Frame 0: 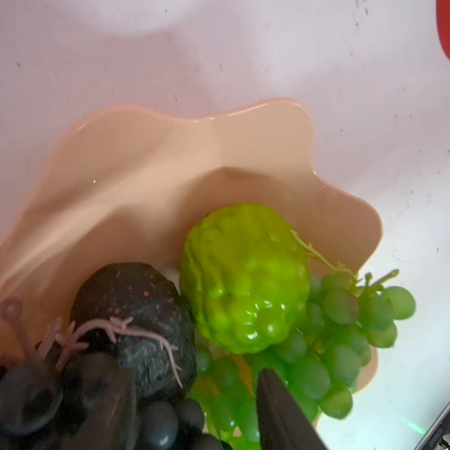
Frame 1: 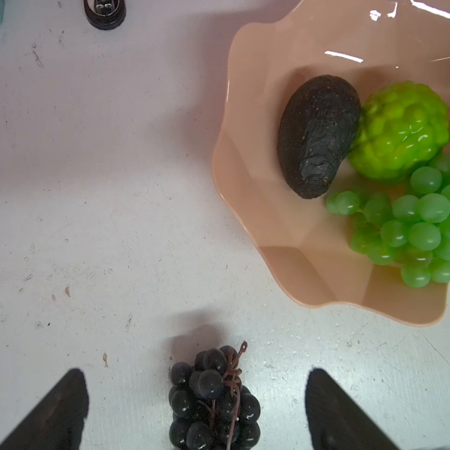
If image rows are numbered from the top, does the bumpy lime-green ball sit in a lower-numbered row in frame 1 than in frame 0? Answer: yes
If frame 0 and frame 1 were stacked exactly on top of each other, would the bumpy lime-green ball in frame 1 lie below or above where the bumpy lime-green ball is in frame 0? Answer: above
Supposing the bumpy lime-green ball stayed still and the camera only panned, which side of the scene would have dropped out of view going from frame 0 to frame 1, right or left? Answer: right
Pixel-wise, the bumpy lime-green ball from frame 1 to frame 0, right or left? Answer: left
